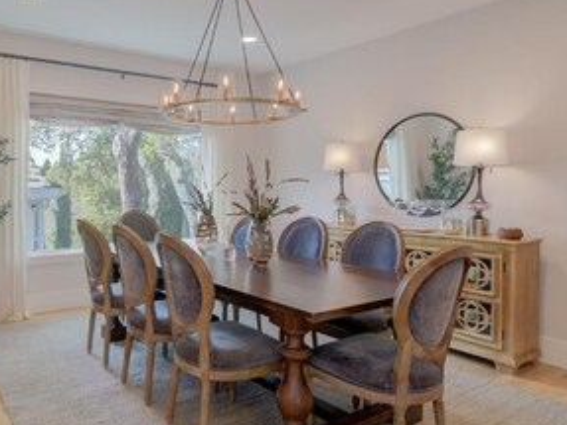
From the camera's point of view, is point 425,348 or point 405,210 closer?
point 425,348

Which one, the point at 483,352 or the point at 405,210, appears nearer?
the point at 483,352

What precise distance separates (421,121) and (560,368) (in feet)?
6.88

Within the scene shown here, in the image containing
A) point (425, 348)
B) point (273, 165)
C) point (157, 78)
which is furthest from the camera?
point (273, 165)

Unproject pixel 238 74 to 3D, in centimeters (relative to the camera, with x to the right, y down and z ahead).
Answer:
(-66, -175, 572)

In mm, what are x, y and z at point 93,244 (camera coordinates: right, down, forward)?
(-1322, 215, 2898)

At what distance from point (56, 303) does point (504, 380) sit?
12.2 feet

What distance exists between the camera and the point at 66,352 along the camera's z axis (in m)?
3.07

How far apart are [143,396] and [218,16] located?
3.00m

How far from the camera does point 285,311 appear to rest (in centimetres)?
199

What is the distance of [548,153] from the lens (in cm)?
378

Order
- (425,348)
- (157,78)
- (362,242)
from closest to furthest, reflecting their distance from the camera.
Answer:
(425,348)
(362,242)
(157,78)

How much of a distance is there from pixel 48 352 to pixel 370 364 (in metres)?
2.30

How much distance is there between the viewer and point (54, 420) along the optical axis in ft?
7.22

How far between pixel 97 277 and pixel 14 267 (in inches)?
53.1

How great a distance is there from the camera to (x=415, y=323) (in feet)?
6.57

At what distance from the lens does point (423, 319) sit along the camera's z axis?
202cm

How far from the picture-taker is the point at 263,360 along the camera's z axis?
7.21 ft

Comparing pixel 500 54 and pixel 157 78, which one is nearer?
pixel 500 54

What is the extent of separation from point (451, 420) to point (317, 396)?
685 millimetres

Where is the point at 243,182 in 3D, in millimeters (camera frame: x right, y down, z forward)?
(-585, -379, 5747)

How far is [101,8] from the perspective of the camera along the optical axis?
338 centimetres

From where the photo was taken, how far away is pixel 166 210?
5370 mm
